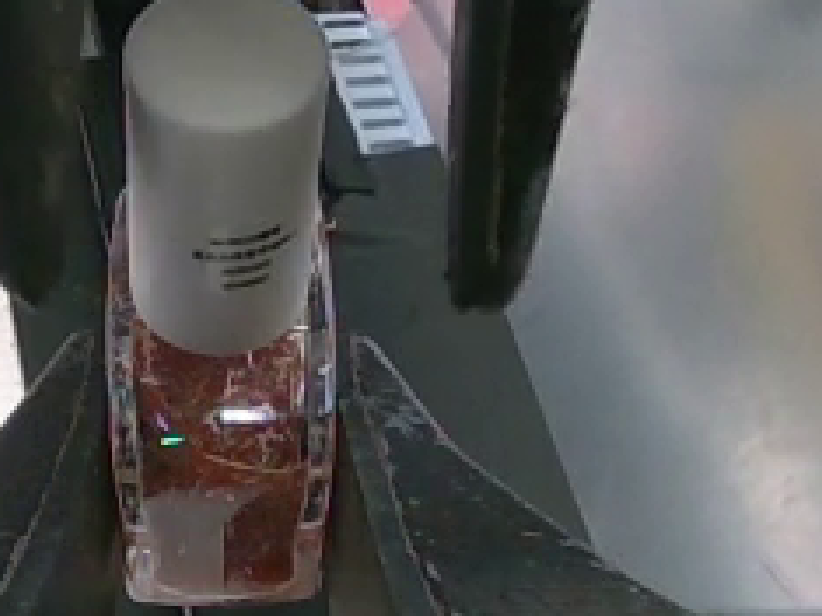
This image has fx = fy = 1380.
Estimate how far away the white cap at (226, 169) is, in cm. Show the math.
Real size ≈ 1.5 cm
Edge pixels: (127, 169), (316, 169)
Apparent size = 316 - 127 = 189 px
Depth = focal length · real size / apparent size = 1380 · 1.5 / 189 = 11.0 cm
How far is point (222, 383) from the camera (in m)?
0.123
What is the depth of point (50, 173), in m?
0.103
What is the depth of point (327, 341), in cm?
12.7
